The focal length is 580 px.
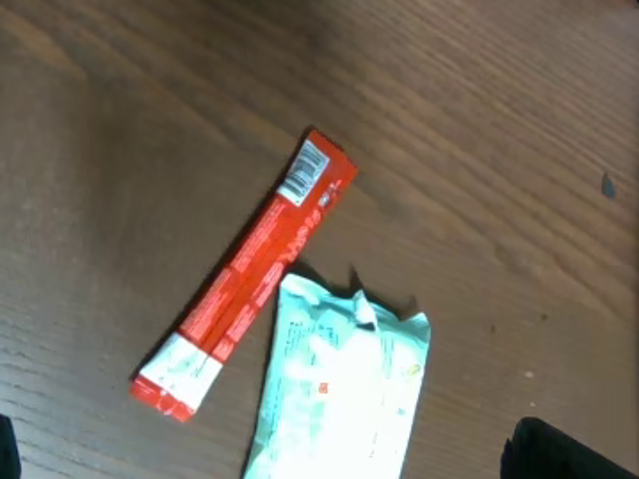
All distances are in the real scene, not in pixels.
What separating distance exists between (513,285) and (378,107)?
133 millimetres

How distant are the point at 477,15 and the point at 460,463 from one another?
259 millimetres

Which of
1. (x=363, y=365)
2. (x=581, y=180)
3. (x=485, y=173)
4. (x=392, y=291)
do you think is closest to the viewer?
(x=363, y=365)

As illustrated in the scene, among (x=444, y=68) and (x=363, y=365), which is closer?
(x=363, y=365)

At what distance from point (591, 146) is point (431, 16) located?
134mm

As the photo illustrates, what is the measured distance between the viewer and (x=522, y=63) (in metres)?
0.362

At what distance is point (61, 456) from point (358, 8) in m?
0.271

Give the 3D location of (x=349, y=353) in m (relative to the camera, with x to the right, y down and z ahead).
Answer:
(0.014, 0.054, 0.279)

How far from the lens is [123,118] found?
265mm

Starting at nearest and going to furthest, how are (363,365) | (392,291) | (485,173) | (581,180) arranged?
1. (363,365)
2. (392,291)
3. (485,173)
4. (581,180)

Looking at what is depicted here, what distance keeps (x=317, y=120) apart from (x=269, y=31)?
0.052 metres

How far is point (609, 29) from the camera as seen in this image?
392 mm

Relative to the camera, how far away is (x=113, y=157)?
0.861 feet

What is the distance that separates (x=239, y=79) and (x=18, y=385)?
179 mm

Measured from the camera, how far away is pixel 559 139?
37.2 cm

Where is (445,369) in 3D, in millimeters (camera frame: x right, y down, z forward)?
(70, 73, 333)

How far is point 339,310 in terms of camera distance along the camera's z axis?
289mm

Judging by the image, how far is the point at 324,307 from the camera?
28.9 centimetres

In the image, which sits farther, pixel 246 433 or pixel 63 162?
pixel 246 433

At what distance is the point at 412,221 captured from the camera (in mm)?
327

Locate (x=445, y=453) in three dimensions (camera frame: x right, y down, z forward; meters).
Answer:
(0.070, 0.120, 0.331)

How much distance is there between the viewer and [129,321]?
0.263m

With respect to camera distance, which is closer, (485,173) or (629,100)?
(485,173)
